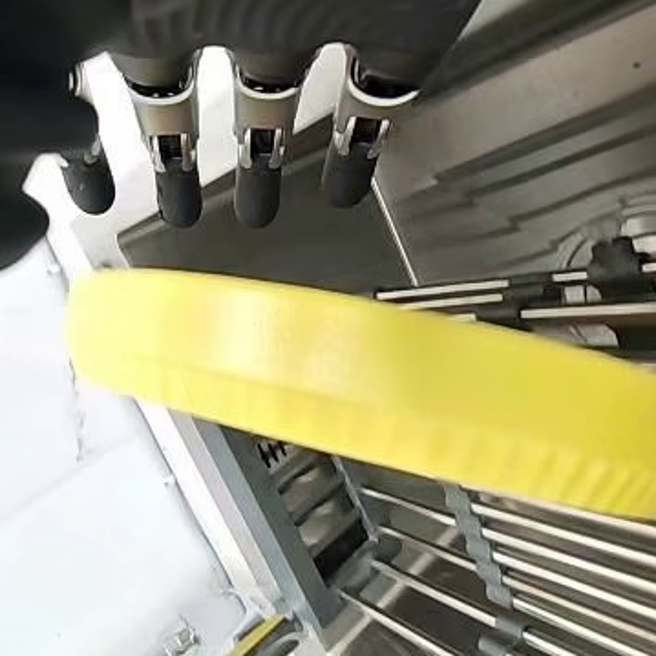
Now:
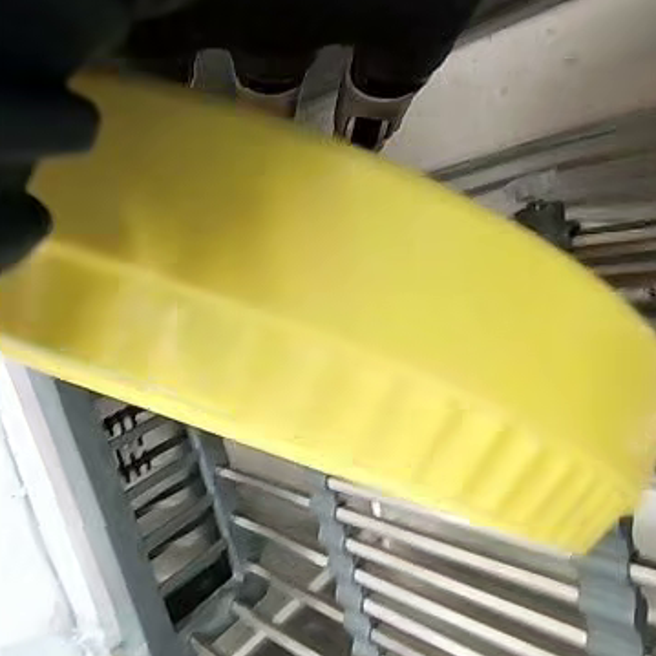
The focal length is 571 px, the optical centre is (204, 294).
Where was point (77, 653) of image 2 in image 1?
[240, 609]
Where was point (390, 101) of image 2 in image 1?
on the gripper
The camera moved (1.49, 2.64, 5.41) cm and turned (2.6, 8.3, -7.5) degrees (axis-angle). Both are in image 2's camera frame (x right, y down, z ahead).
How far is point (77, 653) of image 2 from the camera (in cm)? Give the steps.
Match in image 1: (240, 609)
Lens distortion: small
With the camera's turn undone = (240, 609) rotated by (-2.6, -8.3, 7.5) degrees = (113, 643)
Parallax in x = 113 - 77 = 36 px
Pixels from centre = 113 - 204 = -91 px
Depth = (focal length * move right - pixels from centre * move ahead) / parallax = (571 * 1.49 - (-91) * 5.41) / 36 = (850.79 - (-492.31)) / 36 = 1343.1 / 36 = 37.3 cm
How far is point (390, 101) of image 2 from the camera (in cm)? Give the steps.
Match in image 1: it moves with the camera, so can't triangulate
Estimated depth ~ 13.0 cm
